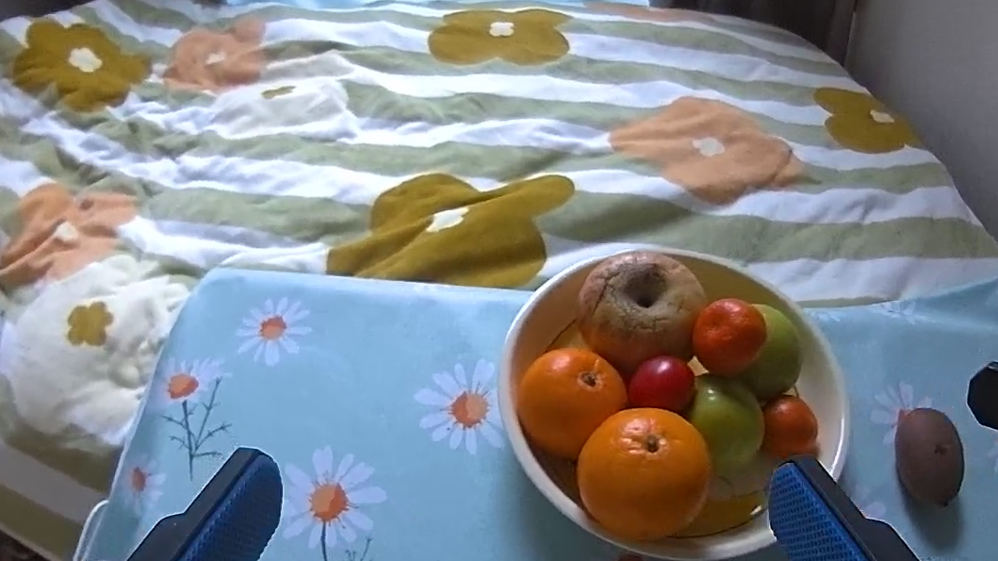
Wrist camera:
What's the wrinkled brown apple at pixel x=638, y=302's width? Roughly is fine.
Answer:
3 inches
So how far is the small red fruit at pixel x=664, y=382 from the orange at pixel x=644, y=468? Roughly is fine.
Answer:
2 inches
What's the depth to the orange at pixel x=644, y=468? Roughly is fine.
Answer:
9 inches
